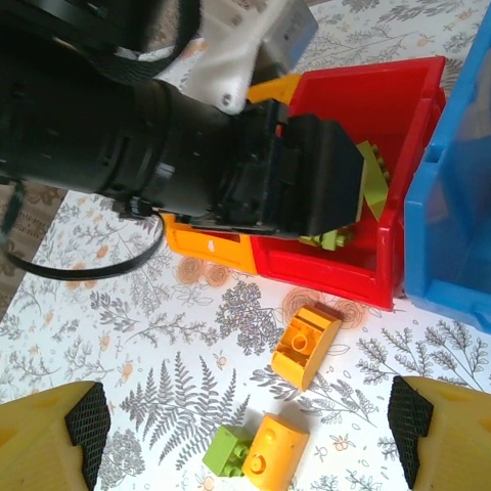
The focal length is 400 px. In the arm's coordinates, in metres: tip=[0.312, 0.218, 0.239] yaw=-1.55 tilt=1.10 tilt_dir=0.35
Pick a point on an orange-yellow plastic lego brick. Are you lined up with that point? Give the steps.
Orange-yellow plastic lego brick: at (309, 335)
Spot straight below the gripper: (435, 453)
Error right in the image ≈ -0.068 m
Error up in the image ≈ 0.086 m
Image right, in the arm's axes = (cos(yaw), sin(yaw)) = (cos(-1.55), sin(-1.55)) = (0.021, -1.000)
Image up, in the arm's axes = (-sin(yaw), cos(yaw)) = (1.000, 0.021)
Move = error right * image right + error up * image up = -0.068 * (0.021, -1.000) + 0.086 * (1.000, 0.021) = (0.085, 0.070) m
Target = tip + move = (0.312, 0.218) + (0.085, 0.070) = (0.397, 0.288) m
Length of the move = sqrt(0.085^2 + 0.070^2) = 0.110 m
Lined up (within 0.02 m)? 0.110 >= 0.02, so no
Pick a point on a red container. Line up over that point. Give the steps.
Red container: at (389, 104)
Spot straight below the gripper: (435, 453)
Error right in the image ≈ 0.039 m (as if seen from straight overhead; perspective puts the point's pixel left of the landing spot)
Error up in the image ≈ 0.255 m
Image right, in the arm's axes = (cos(yaw), sin(yaw)) = (cos(-1.55), sin(-1.55)) = (0.021, -1.000)
Image up, in the arm's axes = (-sin(yaw), cos(yaw)) = (1.000, 0.021)
Move = error right * image right + error up * image up = 0.039 * (0.021, -1.000) + 0.255 * (1.000, 0.021) = (0.256, -0.034) m
Target = tip + move = (0.312, 0.218) + (0.256, -0.034) = (0.568, 0.184) m
Length of the move = sqrt(0.256^2 + (-0.034)^2) = 0.258 m
Lined up before moving (within 0.02 m)? 0.258 >= 0.02, so no
